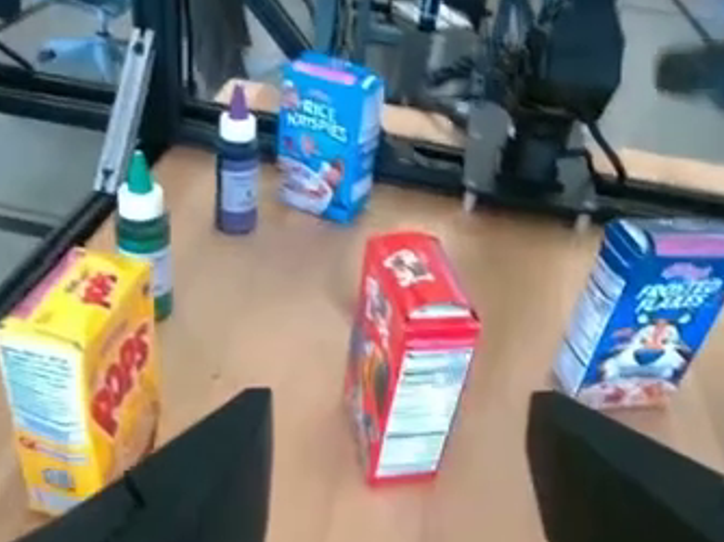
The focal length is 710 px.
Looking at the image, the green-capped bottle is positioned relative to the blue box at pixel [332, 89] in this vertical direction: down.
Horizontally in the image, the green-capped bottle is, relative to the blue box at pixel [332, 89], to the left.
